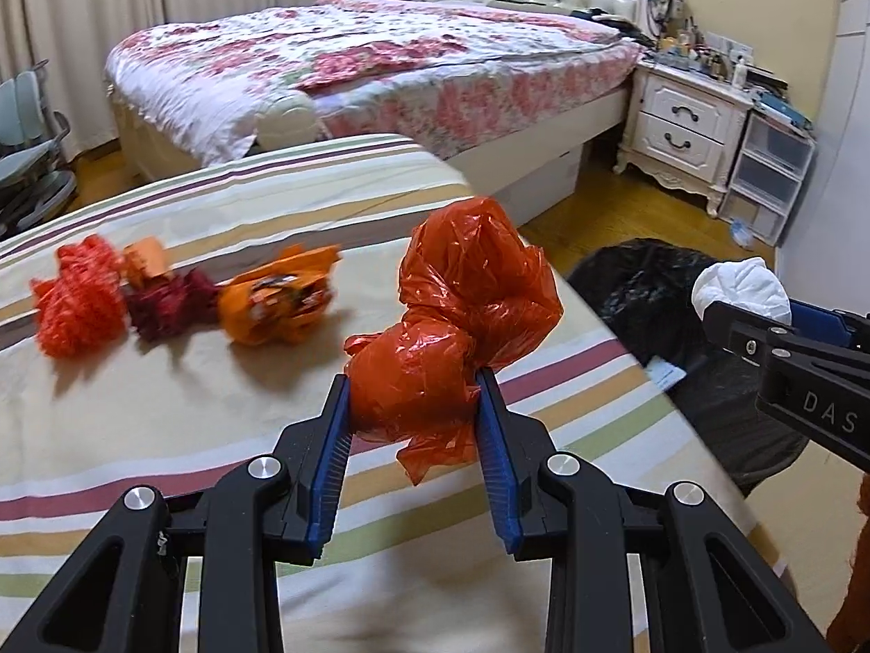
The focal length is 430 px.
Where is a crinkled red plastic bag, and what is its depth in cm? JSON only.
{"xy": [462, 328], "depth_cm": 11.2}
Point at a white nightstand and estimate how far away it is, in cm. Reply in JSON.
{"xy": [684, 120], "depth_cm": 138.8}
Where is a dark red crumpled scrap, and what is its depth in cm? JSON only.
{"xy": [171, 304], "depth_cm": 19.8}
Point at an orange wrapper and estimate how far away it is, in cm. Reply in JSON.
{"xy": [278, 301], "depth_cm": 17.8}
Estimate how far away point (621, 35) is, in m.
1.417
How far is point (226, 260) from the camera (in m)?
0.255
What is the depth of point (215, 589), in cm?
4.6
